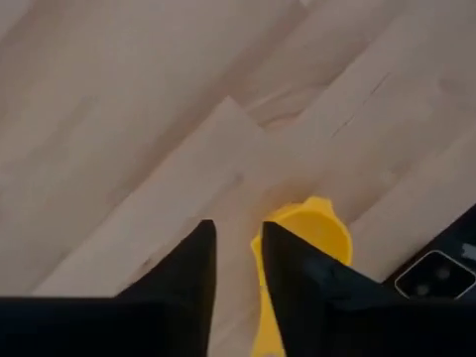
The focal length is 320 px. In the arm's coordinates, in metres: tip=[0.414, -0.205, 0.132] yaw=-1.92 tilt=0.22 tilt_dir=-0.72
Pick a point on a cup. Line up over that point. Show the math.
Cup: at (313, 230)
Going straight down, the gripper lands at: (213, 181)
Offset right in the picture ≈ 0.069 m
Offset up in the picture ≈ -0.032 m
Picture right, in the arm's axes = (cos(yaw), sin(yaw)) = (cos(-1.92), sin(-1.92)) = (-0.342, -0.940)
Picture up, in the arm's axes = (-sin(yaw), cos(yaw)) = (0.940, -0.342)
Move = offset right · picture right + offset up · picture up = 0.069 · (-0.342, -0.940) + (-0.032) · (0.940, -0.342) = (-0.054, -0.054) m
Goal = tip + move = (0.414, -0.205) + (-0.054, -0.054) = (0.360, -0.259) m
Distance to move = √((-0.054)² + (-0.054)²) = 0.076 m
Lined up before moving (within 0.02 m)? 0.076 ≥ 0.02, so no
